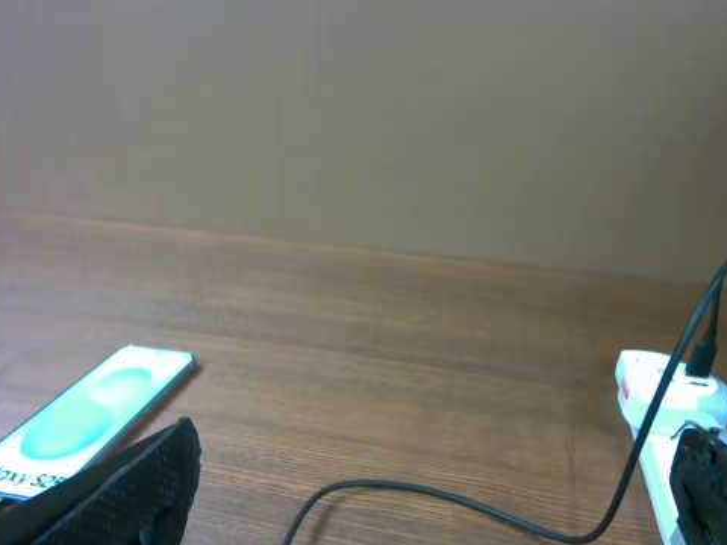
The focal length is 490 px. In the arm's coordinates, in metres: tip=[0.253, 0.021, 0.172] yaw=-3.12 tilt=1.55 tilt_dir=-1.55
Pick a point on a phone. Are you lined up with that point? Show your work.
Phone: pixel (70, 432)
Spot straight below the gripper: below the picture
Offset right in the picture ~ -0.232 m
Offset up in the picture ~ 0.171 m
Picture right, in the arm's axes = (cos(yaw), sin(yaw)) = (cos(-3.12), sin(-3.12)) = (-1.000, -0.022)
Picture up, in the arm's axes = (-sin(yaw), cos(yaw)) = (0.022, -1.000)
Move = offset right * picture right + offset up * picture up = -0.232 * (-1.000, -0.022) + 0.171 * (0.022, -1.000) = (0.236, -0.166) m
Target = tip + move = (0.253, 0.021) + (0.236, -0.166) = (0.489, -0.145) m
Distance to move = sqrt(0.236**2 + (-0.166)**2) = 0.289 m
Lined up (within 0.02 m)? 0.289 >= 0.02, so no
